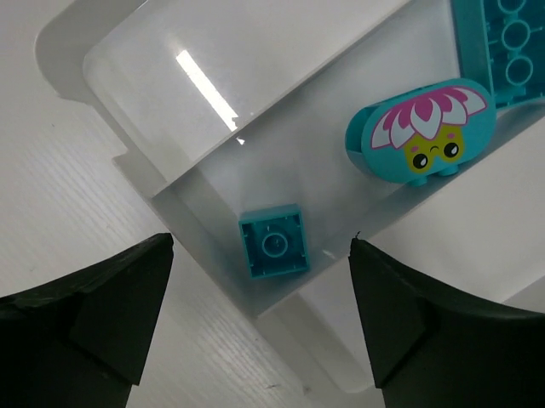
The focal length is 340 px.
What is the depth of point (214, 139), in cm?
18.0
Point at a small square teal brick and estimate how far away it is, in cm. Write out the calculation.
Location: (271, 231)
Endpoints: (244, 246), (304, 237)
Size in pixels = sqrt((304 - 244)^2 + (246 - 237)^2) = 61 px
Real size: about 3.1 cm
Distance from the camera = focal length * real size / size in pixels = 340 * 3.1 / 61 = 17.3 cm
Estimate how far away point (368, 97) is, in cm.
17.8
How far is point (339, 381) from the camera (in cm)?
21.8
